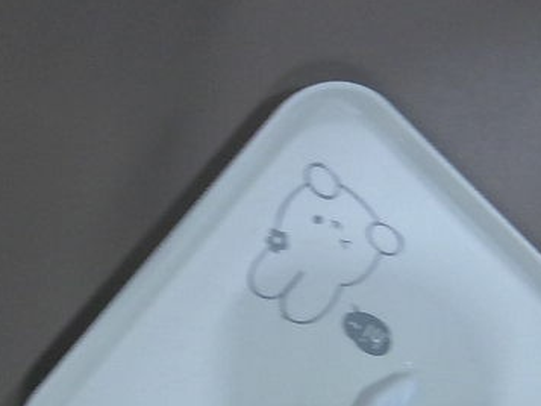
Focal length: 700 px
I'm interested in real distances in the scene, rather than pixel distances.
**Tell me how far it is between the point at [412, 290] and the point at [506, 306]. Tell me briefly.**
roughly 5.5 cm

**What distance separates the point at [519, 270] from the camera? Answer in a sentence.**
I'd say 35.7 cm.

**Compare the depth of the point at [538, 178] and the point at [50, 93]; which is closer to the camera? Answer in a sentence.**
The point at [50, 93] is nearer the lens.

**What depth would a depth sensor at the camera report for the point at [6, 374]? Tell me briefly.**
Somewhere near 27.9 cm.

